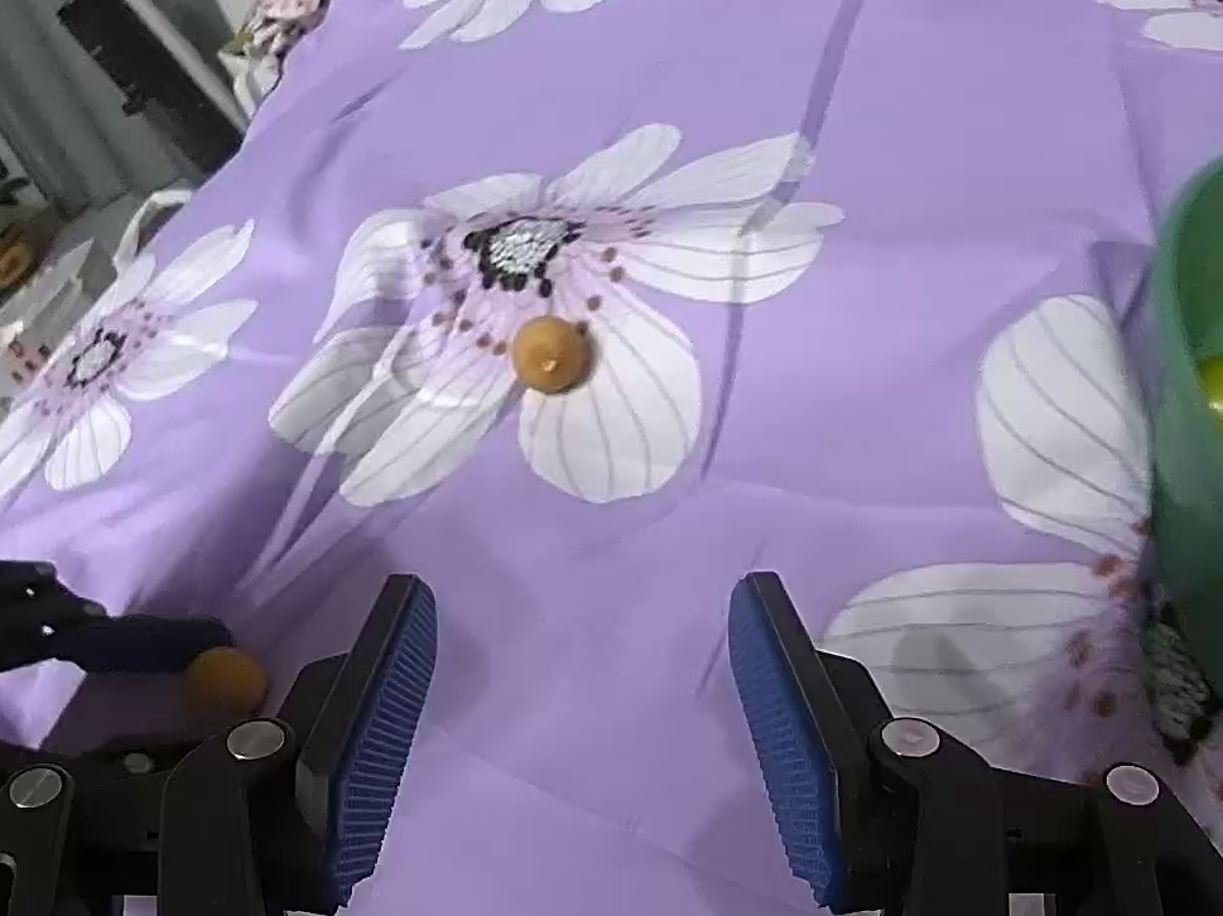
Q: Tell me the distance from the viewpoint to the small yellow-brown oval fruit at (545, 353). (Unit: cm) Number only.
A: 27.6
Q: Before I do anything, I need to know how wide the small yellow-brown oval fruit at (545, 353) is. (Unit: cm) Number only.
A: 2.8
